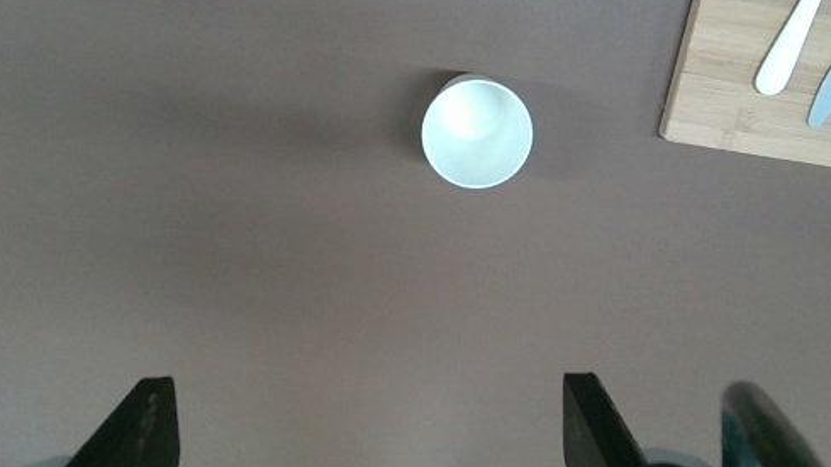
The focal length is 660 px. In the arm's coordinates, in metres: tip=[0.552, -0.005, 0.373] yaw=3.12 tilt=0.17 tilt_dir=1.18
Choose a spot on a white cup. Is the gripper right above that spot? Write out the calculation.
White cup: at (479, 126)
Spot straight below the gripper: (423, 91)
Offset right in the image ≈ 0.044 m
Offset up in the image ≈ -0.026 m
Image right, in the arm's axes = (cos(yaw), sin(yaw)) = (cos(3.12), sin(3.12)) = (-1.000, 0.022)
Image up, in the arm's axes = (-sin(yaw), cos(yaw)) = (-0.022, -1.000)
Move = offset right × image right + offset up × image up = 0.044 × (-1.000, 0.022) + (-0.026) × (-0.022, -1.000) = (-0.043, 0.027) m
New position = tip + move = (0.552, -0.005) + (-0.043, 0.027) = (0.509, 0.022) m
Length of the move = √((-0.043)² + 0.027²) = 0.051 m
Lined up (within 0.02 m)? 0.051 ≥ 0.02, so no
